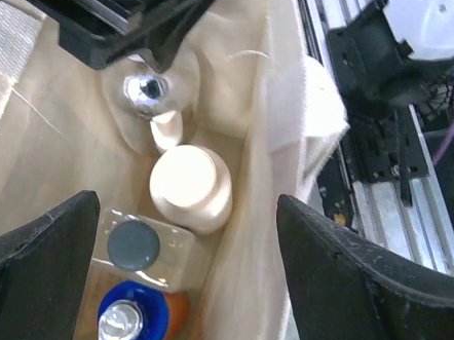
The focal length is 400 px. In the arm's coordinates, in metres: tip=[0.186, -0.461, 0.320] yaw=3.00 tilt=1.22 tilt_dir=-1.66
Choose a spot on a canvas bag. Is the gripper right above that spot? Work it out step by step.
Canvas bag: at (28, 136)
Going straight down, the gripper lands at: (228, 257)
Offset right in the picture: about -0.105 m
Offset up in the picture: about 0.054 m
Picture right, in the arm's axes = (cos(yaw), sin(yaw)) = (cos(3.00), sin(3.00)) = (-0.990, 0.141)
Picture up, in the arm's axes = (-sin(yaw), cos(yaw)) = (-0.141, -0.990)
Move = offset right * picture right + offset up * picture up = -0.105 * (-0.990, 0.141) + 0.054 * (-0.141, -0.990) = (0.096, -0.068) m
Target = tip + move = (0.186, -0.461) + (0.096, -0.068) = (0.282, -0.529) m
Distance to move = sqrt(0.096^2 + (-0.068)^2) = 0.118 m
Lined up (within 0.02 m)? 0.118 >= 0.02, so no
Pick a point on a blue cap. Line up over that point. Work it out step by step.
Blue cap: at (151, 300)
Going straight down, the gripper lands at: (228, 257)
Offset right in the picture: about -0.054 m
Offset up in the picture: about -0.036 m
Picture right, in the arm's axes = (cos(yaw), sin(yaw)) = (cos(3.00), sin(3.00)) = (-0.990, 0.141)
Picture up, in the arm's axes = (-sin(yaw), cos(yaw)) = (-0.141, -0.990)
Move = offset right * picture right + offset up * picture up = -0.054 * (-0.990, 0.141) + (-0.036) * (-0.141, -0.990) = (0.059, 0.028) m
Target = tip + move = (0.186, -0.461) + (0.059, 0.028) = (0.245, -0.433) m
Distance to move = sqrt(0.059^2 + 0.028^2) = 0.065 m
Already lined up (within 0.02 m)? 0.065 >= 0.02, so no
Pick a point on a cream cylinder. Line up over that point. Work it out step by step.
Cream cylinder: at (189, 179)
Going straight down, the gripper lands at: (228, 257)
Offset right in the picture: about -0.025 m
Offset up in the picture: about 0.053 m
Picture right, in the arm's axes = (cos(yaw), sin(yaw)) = (cos(3.00), sin(3.00)) = (-0.990, 0.141)
Picture up, in the arm's axes = (-sin(yaw), cos(yaw)) = (-0.141, -0.990)
Move = offset right * picture right + offset up * picture up = -0.025 * (-0.990, 0.141) + 0.053 * (-0.141, -0.990) = (0.017, -0.056) m
Target = tip + move = (0.186, -0.461) + (0.017, -0.056) = (0.203, -0.517) m
Distance to move = sqrt(0.017^2 + (-0.056)^2) = 0.059 m
Already lined up (within 0.02 m)? 0.059 >= 0.02, so no
